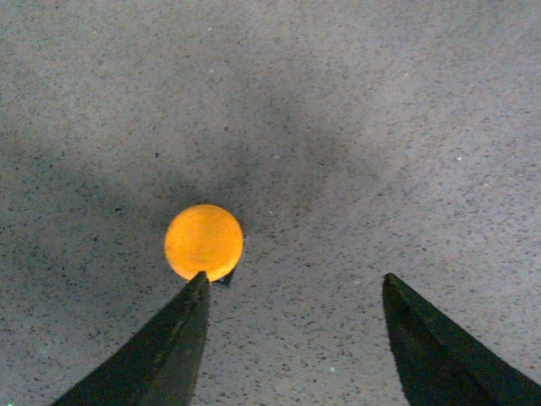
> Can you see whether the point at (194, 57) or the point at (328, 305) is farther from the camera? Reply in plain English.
My answer is the point at (194, 57).
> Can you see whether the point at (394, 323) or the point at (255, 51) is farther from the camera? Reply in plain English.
My answer is the point at (255, 51).
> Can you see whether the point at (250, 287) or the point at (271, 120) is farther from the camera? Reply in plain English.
My answer is the point at (271, 120).
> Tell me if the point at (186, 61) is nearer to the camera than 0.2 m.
nope
